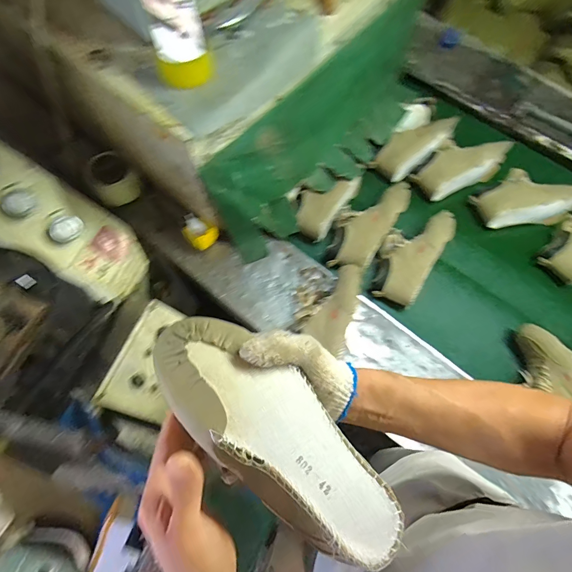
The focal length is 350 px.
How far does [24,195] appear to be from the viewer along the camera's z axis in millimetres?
793

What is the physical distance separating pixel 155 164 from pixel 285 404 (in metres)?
0.714

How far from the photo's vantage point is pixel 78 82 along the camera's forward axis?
72.5 cm

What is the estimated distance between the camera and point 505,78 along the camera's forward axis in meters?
1.147

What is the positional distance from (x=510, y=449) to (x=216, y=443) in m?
0.290

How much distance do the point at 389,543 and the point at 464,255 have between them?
838mm

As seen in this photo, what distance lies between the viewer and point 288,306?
0.857 m

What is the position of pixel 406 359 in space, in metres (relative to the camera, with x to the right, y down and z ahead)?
(0.286, 0.174, 0.818)

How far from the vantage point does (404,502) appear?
43.5 cm

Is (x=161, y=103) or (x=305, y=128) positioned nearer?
(x=161, y=103)

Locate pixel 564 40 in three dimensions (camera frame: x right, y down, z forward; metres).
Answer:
(1.244, -1.098, 1.545)

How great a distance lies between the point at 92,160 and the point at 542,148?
4.222ft

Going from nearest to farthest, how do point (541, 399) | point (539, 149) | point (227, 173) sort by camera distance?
point (541, 399) → point (227, 173) → point (539, 149)

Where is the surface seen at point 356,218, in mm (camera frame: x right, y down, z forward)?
(185, -179, 914)

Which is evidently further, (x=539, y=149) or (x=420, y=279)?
(x=539, y=149)

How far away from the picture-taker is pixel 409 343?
32.80 inches

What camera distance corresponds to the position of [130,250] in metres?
0.930

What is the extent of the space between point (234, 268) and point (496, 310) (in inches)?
27.74

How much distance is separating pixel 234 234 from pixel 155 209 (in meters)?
0.281

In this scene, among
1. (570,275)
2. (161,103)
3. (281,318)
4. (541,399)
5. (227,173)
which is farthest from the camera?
(570,275)

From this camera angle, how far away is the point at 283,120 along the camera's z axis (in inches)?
31.64

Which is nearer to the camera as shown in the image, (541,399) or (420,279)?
(541,399)

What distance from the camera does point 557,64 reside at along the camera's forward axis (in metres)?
1.623
